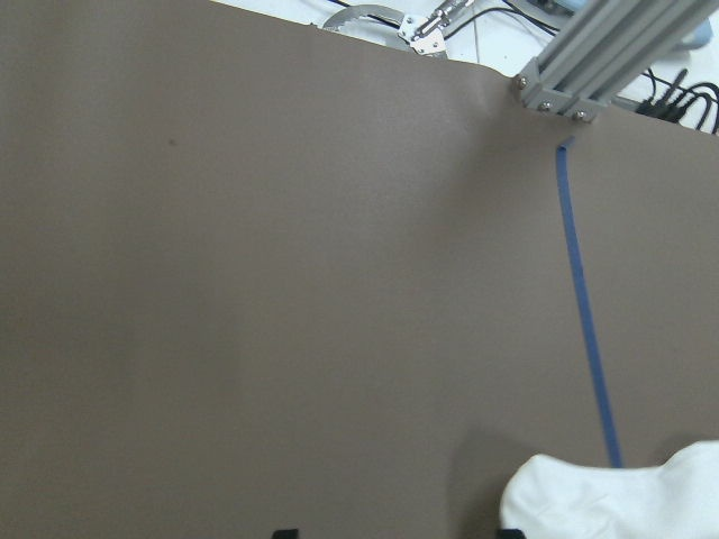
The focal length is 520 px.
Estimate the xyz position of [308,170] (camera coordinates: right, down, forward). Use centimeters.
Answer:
(-3.2, -6.4, 32.8)

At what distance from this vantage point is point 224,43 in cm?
34.2

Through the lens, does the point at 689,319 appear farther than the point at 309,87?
Yes

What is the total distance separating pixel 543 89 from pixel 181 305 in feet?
0.98

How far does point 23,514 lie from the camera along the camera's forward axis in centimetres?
22.2

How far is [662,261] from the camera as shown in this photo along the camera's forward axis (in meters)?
0.40

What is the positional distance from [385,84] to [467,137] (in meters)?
0.07

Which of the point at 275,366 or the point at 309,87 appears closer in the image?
the point at 275,366

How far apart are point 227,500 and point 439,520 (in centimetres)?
11.1

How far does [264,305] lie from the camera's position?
0.29 m

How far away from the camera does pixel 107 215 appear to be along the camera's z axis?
278 millimetres

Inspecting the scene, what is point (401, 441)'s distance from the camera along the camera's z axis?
0.934ft

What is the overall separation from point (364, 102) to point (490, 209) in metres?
0.11

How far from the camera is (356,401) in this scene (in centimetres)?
28.5

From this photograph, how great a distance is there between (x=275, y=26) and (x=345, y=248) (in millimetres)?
169

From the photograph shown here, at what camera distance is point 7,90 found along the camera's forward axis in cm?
28.5

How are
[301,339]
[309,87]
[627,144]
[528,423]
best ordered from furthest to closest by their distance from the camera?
[627,144], [309,87], [528,423], [301,339]

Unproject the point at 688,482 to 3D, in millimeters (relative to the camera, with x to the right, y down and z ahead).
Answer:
(208, 133, 330)

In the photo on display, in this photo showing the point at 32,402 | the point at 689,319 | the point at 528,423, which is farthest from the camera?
the point at 689,319

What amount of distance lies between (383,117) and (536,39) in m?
0.35

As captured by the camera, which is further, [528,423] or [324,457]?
[528,423]

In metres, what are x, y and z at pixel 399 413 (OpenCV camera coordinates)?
(0.022, 0.078, 0.290)

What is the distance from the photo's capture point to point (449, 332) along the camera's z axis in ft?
1.04
